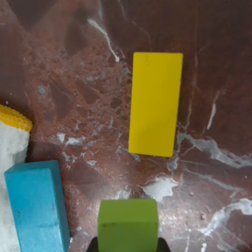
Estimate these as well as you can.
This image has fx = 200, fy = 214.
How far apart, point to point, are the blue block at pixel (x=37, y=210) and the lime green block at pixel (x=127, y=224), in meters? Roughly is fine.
approx 0.08 m

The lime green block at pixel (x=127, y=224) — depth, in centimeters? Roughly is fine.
I'd say 8 cm.

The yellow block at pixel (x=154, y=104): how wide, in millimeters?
It's about 24 mm across.

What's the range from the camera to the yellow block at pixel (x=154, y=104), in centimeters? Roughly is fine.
Approximately 10 cm.

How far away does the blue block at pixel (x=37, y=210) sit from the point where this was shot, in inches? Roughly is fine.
Looks like 5 in.

